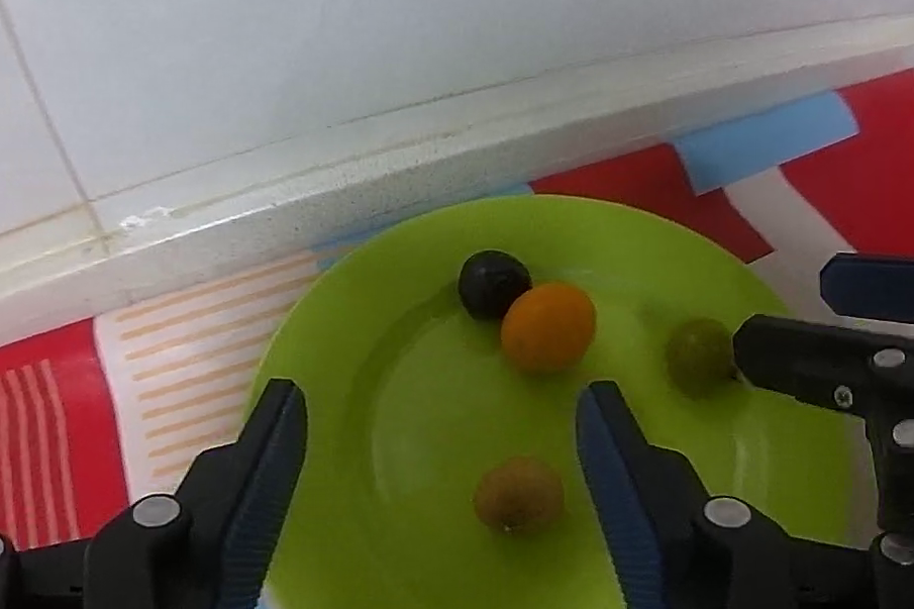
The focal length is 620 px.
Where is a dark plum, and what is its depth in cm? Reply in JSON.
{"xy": [495, 284], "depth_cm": 23.4}
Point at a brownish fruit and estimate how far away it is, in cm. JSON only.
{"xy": [517, 493], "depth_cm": 17.9}
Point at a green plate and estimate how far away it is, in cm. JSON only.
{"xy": [773, 481], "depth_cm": 18.6}
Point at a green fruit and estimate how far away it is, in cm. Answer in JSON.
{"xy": [699, 354], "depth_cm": 21.0}
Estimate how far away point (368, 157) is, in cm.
26.0
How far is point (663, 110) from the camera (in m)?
0.299
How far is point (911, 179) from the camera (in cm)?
30.9
